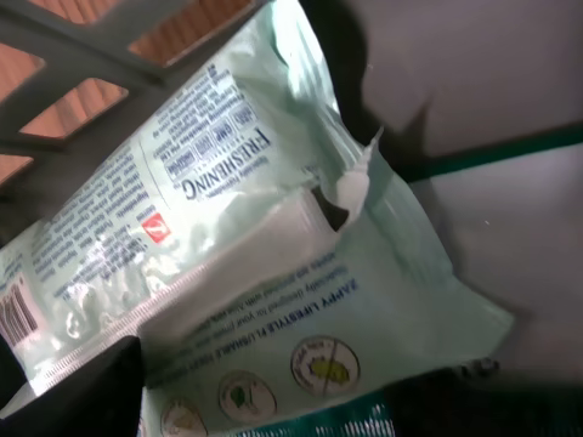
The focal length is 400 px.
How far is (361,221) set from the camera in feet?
0.237

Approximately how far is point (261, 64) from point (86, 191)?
48 mm

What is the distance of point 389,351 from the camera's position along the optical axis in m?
0.072

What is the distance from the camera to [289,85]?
0.079 metres

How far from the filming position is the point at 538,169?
80 mm

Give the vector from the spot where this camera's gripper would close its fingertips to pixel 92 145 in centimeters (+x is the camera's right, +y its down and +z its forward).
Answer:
(-4.4, -5.3, 0.6)

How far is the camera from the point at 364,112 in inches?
3.50

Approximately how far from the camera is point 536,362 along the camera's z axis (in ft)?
0.272

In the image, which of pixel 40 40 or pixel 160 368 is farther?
pixel 160 368

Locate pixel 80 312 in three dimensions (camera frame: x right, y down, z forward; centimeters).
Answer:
(-4.9, 2.2, 8.7)

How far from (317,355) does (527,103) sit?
0.209 feet

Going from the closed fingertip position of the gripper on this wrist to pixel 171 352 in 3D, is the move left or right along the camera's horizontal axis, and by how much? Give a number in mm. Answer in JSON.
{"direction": "left", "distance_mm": 18}

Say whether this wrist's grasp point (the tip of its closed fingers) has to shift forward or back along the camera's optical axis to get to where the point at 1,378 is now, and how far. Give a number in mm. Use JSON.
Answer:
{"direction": "forward", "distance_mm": 30}

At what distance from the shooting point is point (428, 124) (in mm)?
86

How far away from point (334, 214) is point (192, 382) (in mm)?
48

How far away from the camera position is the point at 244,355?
7.8 cm

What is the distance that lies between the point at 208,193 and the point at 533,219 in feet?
0.207

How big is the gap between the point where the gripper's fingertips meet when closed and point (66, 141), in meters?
0.075

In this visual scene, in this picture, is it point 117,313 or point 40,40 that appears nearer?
point 40,40

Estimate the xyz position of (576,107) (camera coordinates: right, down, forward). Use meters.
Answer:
(0.054, -0.021, 0.078)

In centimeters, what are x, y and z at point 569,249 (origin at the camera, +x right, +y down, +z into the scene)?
(5.2, 0.6, 7.9)

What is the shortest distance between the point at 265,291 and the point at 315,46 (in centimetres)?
4.9

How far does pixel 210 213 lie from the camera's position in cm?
7.5

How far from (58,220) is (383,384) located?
7.9cm
